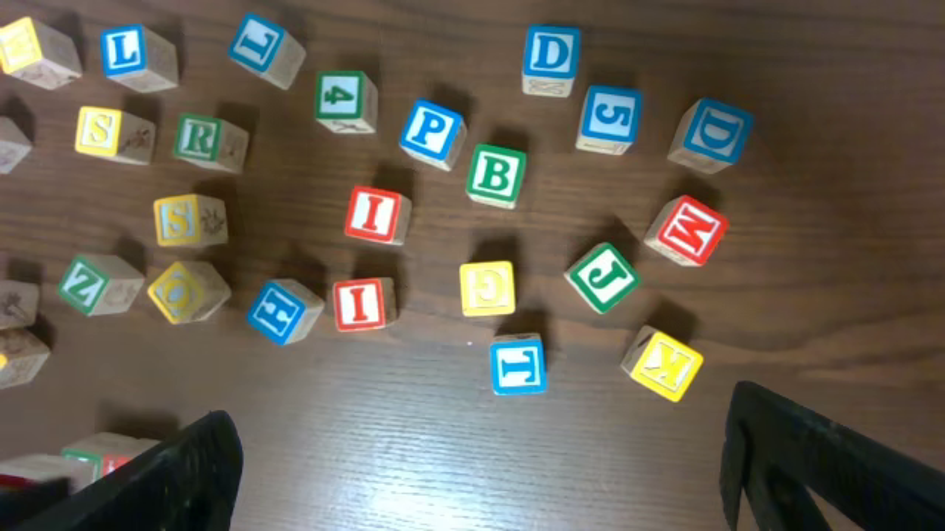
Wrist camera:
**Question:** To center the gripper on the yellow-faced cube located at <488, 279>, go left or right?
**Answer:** Right

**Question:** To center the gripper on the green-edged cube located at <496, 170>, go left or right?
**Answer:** Right

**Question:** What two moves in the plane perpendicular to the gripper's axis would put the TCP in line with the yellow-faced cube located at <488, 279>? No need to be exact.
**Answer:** Right 1 cm, then down 5 cm

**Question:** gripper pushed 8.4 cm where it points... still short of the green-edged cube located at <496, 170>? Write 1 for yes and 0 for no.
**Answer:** 1

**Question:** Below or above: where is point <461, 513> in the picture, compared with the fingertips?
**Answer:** Below

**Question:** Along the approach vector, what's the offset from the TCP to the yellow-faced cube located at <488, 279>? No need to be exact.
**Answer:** 18 cm

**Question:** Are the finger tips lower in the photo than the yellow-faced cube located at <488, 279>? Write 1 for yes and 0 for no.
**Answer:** 1

